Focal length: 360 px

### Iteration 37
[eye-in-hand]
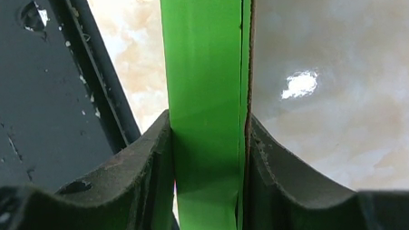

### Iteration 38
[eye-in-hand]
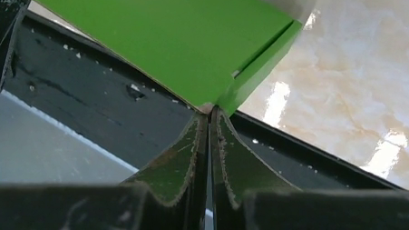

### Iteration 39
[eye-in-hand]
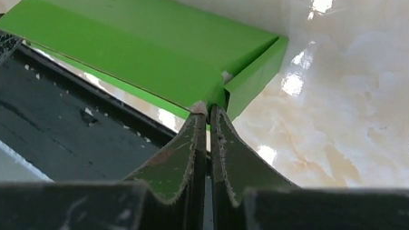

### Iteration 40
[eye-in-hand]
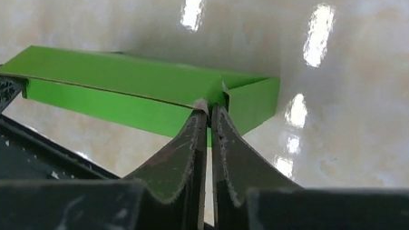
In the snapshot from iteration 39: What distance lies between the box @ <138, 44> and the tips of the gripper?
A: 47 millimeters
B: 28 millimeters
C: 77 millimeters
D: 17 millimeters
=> A
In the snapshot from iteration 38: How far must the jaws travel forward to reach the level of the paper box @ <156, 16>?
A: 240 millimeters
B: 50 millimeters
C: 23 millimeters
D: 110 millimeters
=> B
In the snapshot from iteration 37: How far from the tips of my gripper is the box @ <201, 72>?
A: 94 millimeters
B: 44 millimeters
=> B
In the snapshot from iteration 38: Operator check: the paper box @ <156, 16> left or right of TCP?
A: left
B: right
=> A
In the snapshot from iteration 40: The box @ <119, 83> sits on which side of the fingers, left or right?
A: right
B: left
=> B
